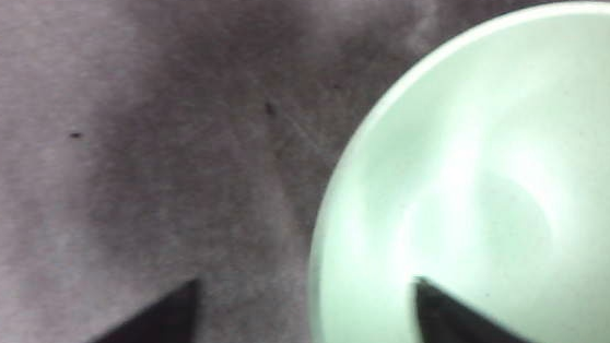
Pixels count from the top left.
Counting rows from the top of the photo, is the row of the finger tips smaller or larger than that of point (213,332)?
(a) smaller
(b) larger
a
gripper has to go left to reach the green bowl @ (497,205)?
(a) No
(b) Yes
a
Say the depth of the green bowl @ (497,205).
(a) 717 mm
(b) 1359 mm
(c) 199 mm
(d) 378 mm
c
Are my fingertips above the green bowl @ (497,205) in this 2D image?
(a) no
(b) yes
a
